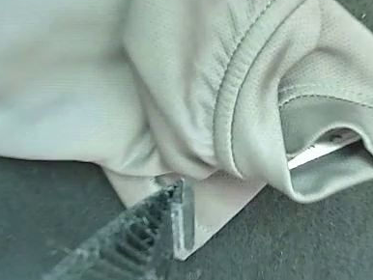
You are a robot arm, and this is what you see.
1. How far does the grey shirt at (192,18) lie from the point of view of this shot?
Estimated at 14.9cm.
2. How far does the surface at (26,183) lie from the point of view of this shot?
Estimated at 21.1cm.
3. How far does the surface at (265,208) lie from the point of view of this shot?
Estimated at 20.0cm.
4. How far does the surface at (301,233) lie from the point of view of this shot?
Estimated at 20.1cm.
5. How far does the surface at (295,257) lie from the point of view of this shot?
Estimated at 20.4cm.
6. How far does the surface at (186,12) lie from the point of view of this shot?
Estimated at 14.9cm.
